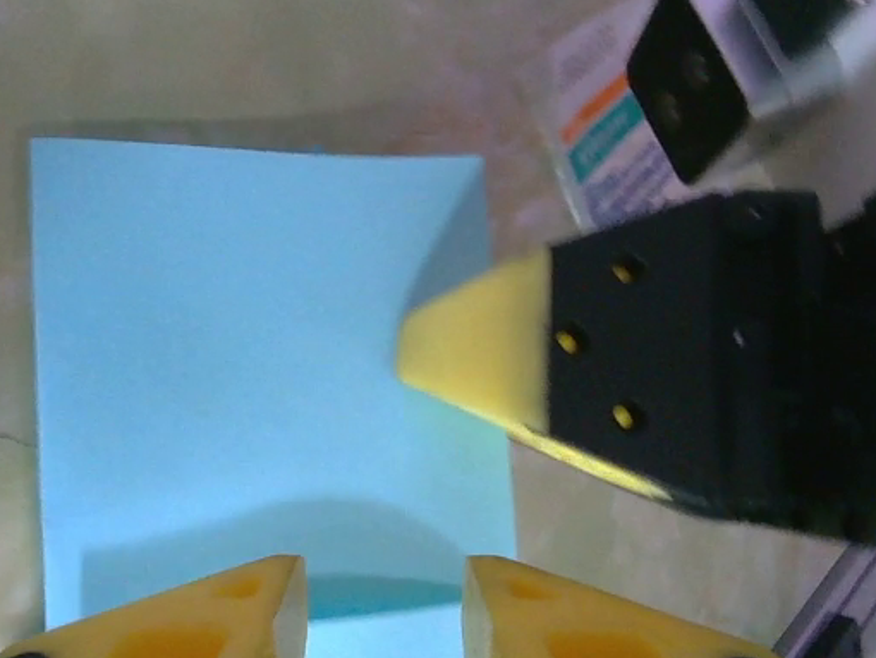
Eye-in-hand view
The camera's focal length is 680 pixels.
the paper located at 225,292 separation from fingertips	7.4cm.
